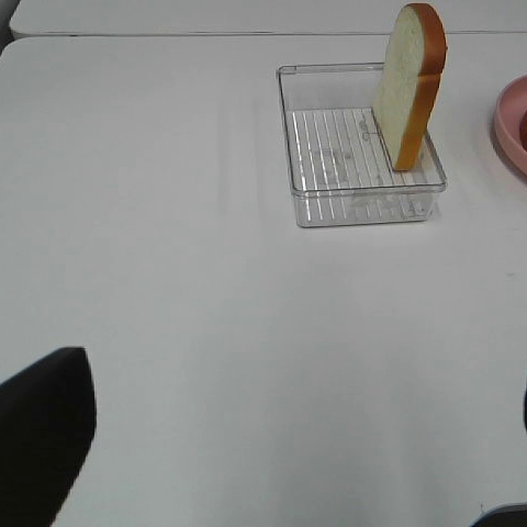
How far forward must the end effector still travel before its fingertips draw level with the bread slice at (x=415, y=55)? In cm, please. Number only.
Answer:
38.5
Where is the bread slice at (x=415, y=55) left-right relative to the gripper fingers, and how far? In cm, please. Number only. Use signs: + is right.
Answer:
9.6
